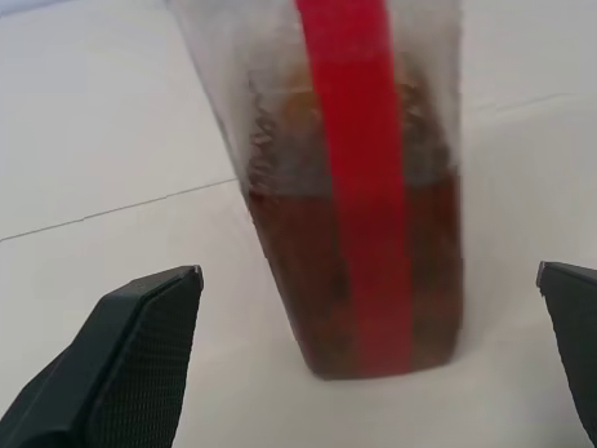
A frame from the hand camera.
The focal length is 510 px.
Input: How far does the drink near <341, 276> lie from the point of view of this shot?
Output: Estimated at 0.109 meters.
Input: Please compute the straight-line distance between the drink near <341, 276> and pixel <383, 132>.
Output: They're about 0.034 meters apart.
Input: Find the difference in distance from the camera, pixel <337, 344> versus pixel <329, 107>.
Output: 0.032 meters more distance.
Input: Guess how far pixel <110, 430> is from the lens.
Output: Approximately 0.063 meters.
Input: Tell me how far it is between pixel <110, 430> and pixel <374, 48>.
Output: 0.067 meters or so.
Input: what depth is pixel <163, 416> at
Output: It's about 0.078 meters away.
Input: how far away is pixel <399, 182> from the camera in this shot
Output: It's roughly 0.096 meters from the lens.
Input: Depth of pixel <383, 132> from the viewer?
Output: Somewhere near 0.091 meters.
